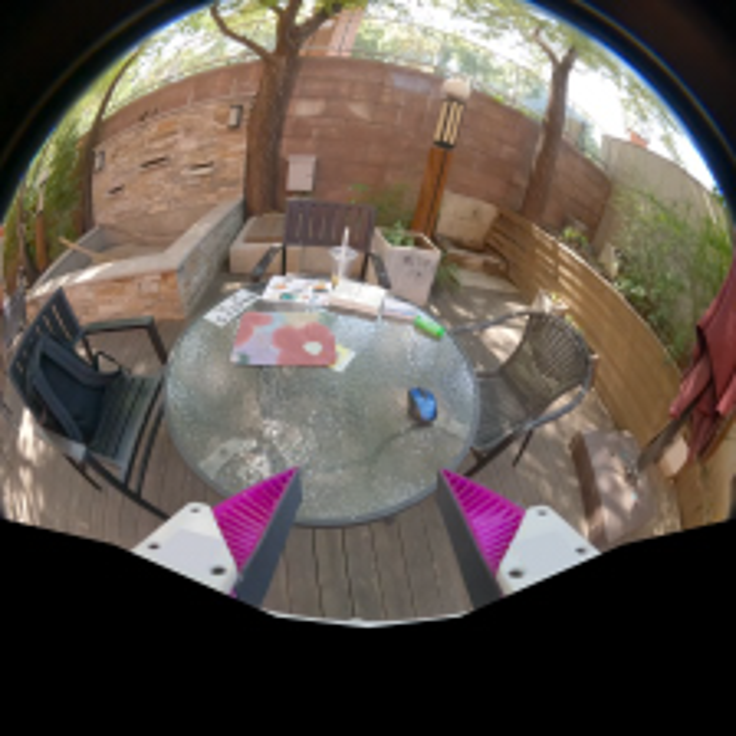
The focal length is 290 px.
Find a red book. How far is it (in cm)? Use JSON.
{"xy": [290, 336], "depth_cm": 70.2}
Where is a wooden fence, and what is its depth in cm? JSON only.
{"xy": [609, 313], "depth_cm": 176.4}
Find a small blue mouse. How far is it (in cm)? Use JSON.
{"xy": [422, 409], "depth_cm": 58.2}
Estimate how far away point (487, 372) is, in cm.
129.4
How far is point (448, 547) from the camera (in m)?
1.02
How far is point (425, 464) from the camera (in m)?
0.52
